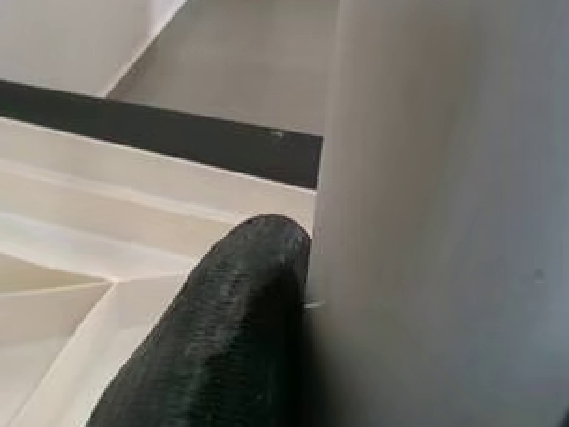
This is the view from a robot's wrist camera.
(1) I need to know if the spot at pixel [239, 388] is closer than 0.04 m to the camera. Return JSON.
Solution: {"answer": false}
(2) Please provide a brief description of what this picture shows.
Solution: A dark, textured, rounded fingertip is seen beside a large, smooth grey surface, with pale ridged surfaces and a black strip behind them.
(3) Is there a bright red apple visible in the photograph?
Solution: No, there is not.
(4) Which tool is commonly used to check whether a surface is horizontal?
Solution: A spirit level
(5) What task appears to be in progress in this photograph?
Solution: Unclear; possibly handling a smooth grey object
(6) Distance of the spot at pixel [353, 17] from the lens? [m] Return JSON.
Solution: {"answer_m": 0.060}
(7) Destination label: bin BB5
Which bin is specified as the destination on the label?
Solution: Bin BB5
